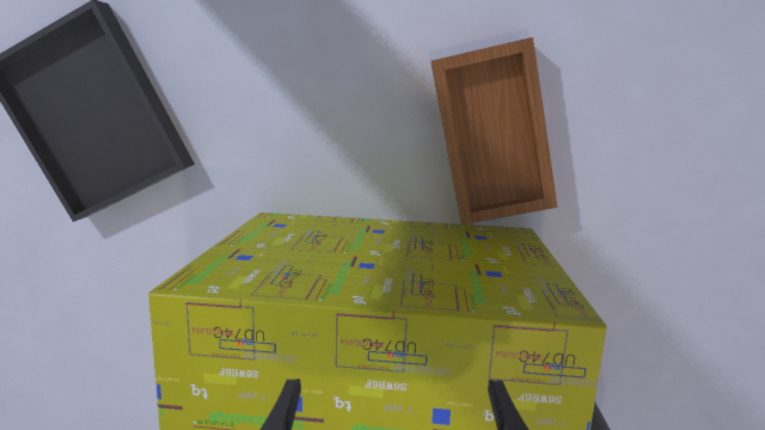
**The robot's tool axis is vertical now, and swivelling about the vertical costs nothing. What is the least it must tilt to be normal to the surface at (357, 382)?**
0 degrees.

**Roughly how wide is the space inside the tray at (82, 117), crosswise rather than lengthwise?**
9.1cm.

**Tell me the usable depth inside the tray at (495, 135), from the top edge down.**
1.2cm.

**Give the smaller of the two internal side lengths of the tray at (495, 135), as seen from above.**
4.9cm.

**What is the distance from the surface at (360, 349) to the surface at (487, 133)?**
18.2cm.

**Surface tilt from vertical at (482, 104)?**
90 degrees.

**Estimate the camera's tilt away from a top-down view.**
15 degrees.

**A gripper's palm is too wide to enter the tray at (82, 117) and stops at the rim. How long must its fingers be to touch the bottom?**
1.2cm.

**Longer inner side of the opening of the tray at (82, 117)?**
11.4cm.

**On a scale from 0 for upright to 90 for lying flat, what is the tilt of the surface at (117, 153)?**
90 degrees.

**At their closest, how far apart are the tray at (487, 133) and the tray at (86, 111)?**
18.2cm.

